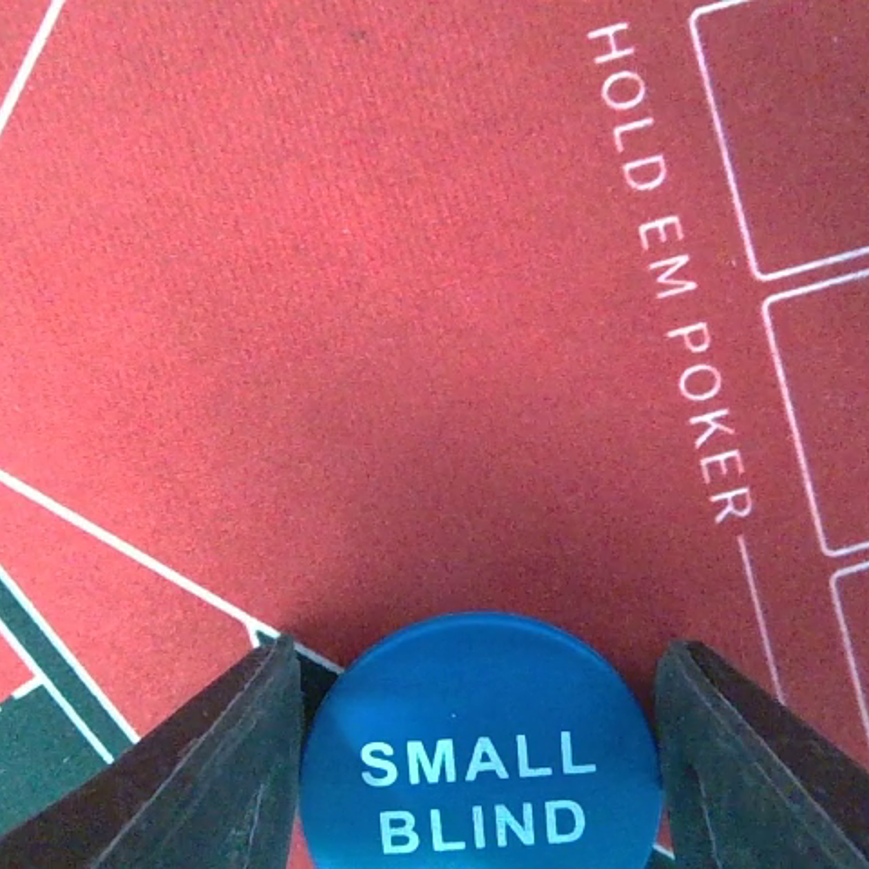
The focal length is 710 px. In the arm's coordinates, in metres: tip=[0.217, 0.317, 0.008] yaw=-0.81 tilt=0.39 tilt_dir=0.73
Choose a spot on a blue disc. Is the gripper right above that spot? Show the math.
Blue disc: at (480, 741)
Going straight down, the gripper lands at: (480, 683)
Error right in the picture ≈ -0.001 m
Error up in the picture ≈ -0.005 m
Picture right, in the arm's axes = (cos(yaw), sin(yaw)) = (cos(-0.81), sin(-0.81)) = (0.689, -0.724)
Picture up, in the arm's axes = (-sin(yaw), cos(yaw)) = (0.724, 0.689)
Move = error right × picture right + error up × picture up = -0.001 × (0.689, -0.724) + (-0.005) × (0.724, 0.689) = (-0.004, -0.003) m
New position = tip + move = (0.217, 0.317) + (-0.004, -0.003) = (0.213, 0.314) m
Distance to move = √((-0.004)² + (-0.003)²) = 0.005 m
Lined up (within 0.02 m)? 0.005 < 0.02, so yes
